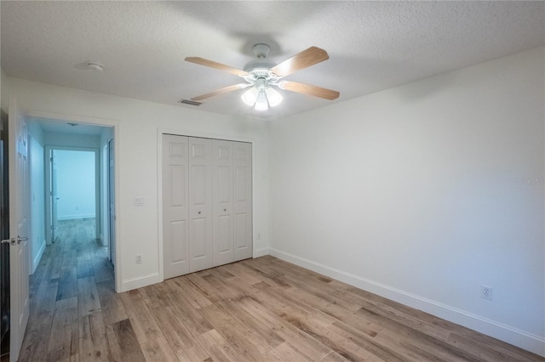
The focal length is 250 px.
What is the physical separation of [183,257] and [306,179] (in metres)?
2.15

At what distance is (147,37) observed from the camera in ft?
5.79

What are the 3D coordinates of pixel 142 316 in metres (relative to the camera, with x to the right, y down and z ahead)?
(-1.32, 1.38, 2.52)

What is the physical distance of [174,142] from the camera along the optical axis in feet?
11.5

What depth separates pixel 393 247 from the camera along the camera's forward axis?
2844 millimetres

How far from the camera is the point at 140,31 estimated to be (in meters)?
1.69

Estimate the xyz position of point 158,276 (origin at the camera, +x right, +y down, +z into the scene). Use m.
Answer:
(-1.53, 1.29, 3.35)

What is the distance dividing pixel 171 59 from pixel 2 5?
97cm

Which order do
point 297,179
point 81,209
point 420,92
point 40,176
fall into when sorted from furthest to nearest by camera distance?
point 81,209, point 40,176, point 297,179, point 420,92

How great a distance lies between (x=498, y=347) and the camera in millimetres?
2037

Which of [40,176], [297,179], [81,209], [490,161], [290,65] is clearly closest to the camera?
[290,65]

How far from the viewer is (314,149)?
371 centimetres

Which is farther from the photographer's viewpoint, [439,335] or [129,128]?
[129,128]

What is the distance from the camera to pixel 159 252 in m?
3.36

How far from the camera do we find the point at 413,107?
8.72 ft

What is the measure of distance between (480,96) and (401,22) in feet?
4.00

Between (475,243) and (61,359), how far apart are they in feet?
11.8

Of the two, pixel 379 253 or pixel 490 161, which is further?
pixel 379 253

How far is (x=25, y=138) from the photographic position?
232cm

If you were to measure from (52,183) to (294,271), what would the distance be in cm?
576

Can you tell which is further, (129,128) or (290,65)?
(129,128)

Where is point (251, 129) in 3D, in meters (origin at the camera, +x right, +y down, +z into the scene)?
(-0.36, -0.90, 4.32)

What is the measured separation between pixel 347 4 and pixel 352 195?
7.35ft
